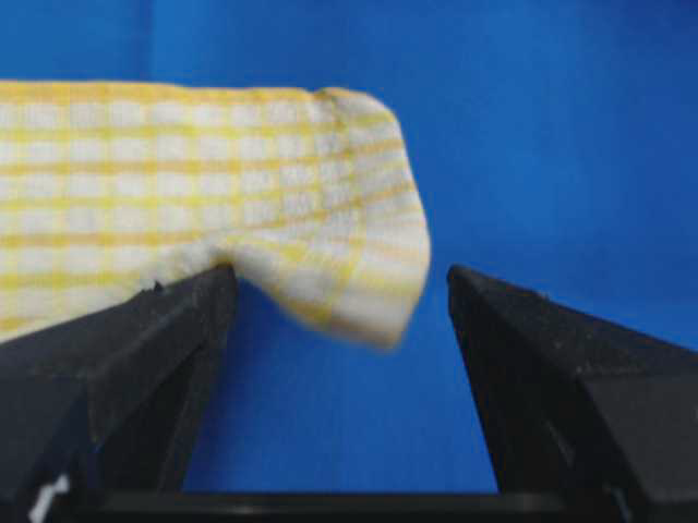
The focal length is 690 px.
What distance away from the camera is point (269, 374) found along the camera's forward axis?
209 millimetres

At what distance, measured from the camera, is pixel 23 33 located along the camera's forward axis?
0.772 ft

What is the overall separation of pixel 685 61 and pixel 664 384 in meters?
0.225

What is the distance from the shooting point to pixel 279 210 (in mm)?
203

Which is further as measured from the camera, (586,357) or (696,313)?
(696,313)

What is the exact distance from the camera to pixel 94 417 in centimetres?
9.2

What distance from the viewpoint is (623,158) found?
10.19 inches

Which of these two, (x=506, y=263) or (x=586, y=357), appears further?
(x=506, y=263)

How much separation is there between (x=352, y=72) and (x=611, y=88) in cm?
10.1

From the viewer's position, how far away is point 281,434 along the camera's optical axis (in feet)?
0.670

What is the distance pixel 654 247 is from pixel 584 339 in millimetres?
163

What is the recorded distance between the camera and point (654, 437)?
8.6 centimetres

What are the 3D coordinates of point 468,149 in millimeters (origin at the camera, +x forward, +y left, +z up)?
(249, -47, 39)

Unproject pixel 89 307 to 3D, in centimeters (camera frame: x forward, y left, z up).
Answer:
(18.3, 6.5, -1.3)

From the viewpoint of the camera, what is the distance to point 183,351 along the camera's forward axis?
12.7cm

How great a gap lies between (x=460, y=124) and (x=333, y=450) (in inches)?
4.88

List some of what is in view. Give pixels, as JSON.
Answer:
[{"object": "yellow towel", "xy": [217, 186]}]

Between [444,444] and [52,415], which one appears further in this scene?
[444,444]
